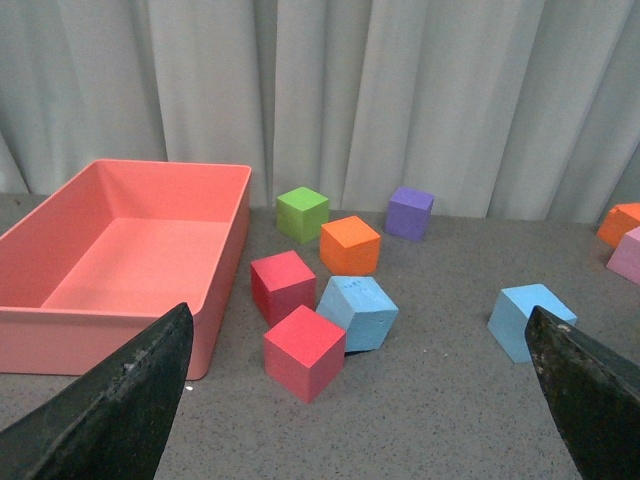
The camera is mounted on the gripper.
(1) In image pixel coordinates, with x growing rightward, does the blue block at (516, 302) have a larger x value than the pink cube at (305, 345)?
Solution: yes
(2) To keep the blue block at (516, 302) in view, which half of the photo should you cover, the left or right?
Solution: left
